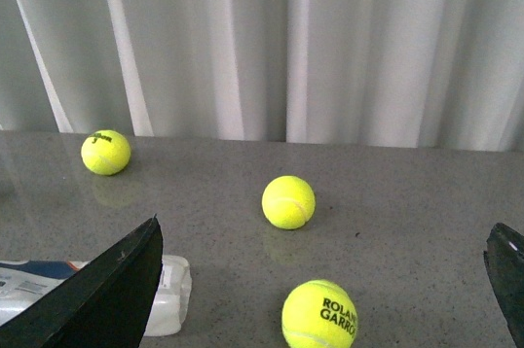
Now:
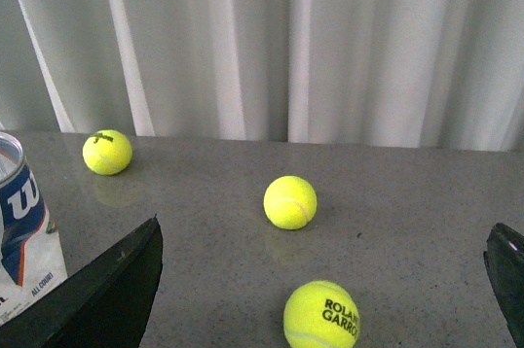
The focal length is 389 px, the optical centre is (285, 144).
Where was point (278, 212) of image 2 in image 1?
[276, 212]
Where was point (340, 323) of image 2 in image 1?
[338, 322]
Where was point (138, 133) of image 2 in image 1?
[137, 133]
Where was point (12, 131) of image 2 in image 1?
[10, 132]
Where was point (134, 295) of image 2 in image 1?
on the gripper
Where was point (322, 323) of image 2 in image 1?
[320, 322]
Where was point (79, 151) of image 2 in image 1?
[77, 151]
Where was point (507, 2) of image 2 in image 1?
[505, 2]
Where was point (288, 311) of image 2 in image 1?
[287, 310]
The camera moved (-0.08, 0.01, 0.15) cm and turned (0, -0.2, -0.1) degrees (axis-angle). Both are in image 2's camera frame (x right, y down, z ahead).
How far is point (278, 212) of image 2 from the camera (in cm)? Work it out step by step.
Match in image 1: (276, 212)
Lens distortion: small
Without the rotation = (276, 212) rotated by (0, 0.2, 0.1) degrees = (277, 212)
Disparity in x = 277 - 278 = -1 px, too small to triangulate
Depth by eye ~ 47.2 cm
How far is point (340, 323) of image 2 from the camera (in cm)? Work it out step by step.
Match in image 1: (338, 322)
Lens distortion: small
Without the rotation = (338, 322) rotated by (0, 0.2, 0.1) degrees = (339, 322)
Disparity in x = 339 - 340 = -1 px, too small to triangulate
Depth by eye ~ 31.7 cm
